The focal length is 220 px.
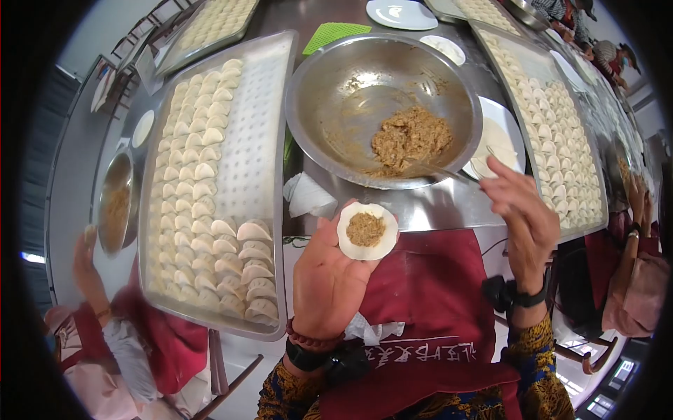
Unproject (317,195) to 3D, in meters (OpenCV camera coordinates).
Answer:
(-0.044, -0.024, 0.317)

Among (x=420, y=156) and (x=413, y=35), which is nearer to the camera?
(x=420, y=156)

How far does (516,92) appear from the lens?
32.7 cm

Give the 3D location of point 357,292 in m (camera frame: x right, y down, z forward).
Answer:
(0.011, 0.087, 0.223)

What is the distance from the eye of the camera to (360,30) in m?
0.380

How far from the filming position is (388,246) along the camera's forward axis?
9.34 inches

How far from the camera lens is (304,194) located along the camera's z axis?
0.312 meters

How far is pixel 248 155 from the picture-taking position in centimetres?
34.4

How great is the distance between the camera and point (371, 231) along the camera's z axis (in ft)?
0.823

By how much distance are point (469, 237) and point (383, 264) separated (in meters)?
0.203

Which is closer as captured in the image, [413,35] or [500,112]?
[500,112]

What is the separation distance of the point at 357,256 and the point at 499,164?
0.191 meters

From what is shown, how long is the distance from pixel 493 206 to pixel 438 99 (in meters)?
0.250

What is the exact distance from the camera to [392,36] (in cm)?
27.5

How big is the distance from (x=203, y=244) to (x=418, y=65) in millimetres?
491

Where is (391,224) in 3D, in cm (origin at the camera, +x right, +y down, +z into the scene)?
(5.2, 1.4, 25.2)

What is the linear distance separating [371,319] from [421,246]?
0.185 meters

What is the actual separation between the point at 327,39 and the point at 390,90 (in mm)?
214

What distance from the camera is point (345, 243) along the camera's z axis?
251mm

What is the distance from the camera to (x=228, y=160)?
0.348 meters
